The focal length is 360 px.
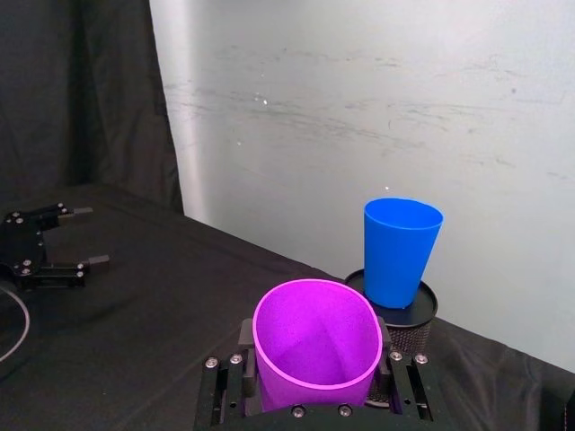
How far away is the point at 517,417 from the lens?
31.8 centimetres

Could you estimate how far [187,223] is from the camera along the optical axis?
25.48 inches

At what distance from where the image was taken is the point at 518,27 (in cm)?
52.8

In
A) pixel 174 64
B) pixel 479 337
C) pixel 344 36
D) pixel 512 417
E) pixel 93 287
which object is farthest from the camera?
pixel 174 64

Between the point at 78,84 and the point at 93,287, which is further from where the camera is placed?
the point at 78,84

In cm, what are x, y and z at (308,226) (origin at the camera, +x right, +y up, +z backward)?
(5.5, -2.8, -89.8)

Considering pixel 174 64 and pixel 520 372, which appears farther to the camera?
pixel 174 64

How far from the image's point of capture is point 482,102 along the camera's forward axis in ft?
1.929

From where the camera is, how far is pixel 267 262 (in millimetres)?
538

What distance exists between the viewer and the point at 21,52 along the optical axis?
26.92 inches

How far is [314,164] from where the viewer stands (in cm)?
82.2

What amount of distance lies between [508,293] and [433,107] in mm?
379

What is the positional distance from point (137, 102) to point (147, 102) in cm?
2.4

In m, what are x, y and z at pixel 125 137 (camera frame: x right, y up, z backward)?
(-0.406, 0.196, -0.885)

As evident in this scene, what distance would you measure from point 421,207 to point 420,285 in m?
0.078

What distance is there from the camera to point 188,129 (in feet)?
3.380

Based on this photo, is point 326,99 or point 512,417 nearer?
point 512,417

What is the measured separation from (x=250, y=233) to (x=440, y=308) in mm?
541

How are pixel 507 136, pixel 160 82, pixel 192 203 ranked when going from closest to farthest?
1. pixel 507 136
2. pixel 160 82
3. pixel 192 203

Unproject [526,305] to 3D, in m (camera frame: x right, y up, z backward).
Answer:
(0.449, -0.169, -0.658)

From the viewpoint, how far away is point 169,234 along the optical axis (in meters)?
0.607

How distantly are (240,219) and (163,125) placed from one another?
33.2cm

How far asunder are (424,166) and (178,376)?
0.558 meters
